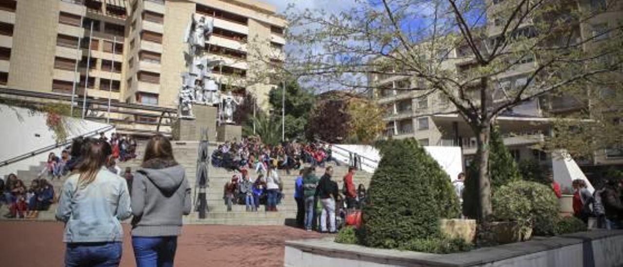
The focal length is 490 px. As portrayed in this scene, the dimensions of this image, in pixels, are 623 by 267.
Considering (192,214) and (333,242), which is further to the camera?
(192,214)

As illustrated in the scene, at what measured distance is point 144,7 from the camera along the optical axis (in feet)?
186

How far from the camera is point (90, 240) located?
3568 millimetres

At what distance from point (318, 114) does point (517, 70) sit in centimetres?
3410

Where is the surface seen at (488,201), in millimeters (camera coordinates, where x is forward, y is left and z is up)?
(8516, -3057, -1173)

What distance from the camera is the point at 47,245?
952 centimetres

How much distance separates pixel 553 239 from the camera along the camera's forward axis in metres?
7.66

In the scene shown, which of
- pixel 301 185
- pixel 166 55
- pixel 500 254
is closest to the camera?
pixel 500 254

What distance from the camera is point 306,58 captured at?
8.96 m

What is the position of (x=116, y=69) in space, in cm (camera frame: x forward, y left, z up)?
(6059, 2403, 787)

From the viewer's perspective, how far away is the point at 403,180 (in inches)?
268

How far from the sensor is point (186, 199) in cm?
446

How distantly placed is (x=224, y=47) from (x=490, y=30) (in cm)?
5025

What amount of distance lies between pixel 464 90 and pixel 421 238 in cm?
340

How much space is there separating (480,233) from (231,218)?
30.1 feet

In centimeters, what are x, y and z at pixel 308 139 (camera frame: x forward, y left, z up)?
(4691, 30, -53)

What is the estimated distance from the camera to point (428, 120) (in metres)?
57.8

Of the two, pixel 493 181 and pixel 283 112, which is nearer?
pixel 493 181

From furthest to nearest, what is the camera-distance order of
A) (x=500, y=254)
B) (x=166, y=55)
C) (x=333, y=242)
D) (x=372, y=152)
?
(x=166, y=55), (x=372, y=152), (x=333, y=242), (x=500, y=254)

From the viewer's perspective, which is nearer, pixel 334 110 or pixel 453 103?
pixel 453 103

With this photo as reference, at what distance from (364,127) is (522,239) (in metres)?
4.84

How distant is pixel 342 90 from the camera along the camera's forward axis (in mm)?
9406

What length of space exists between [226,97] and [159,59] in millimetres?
33775
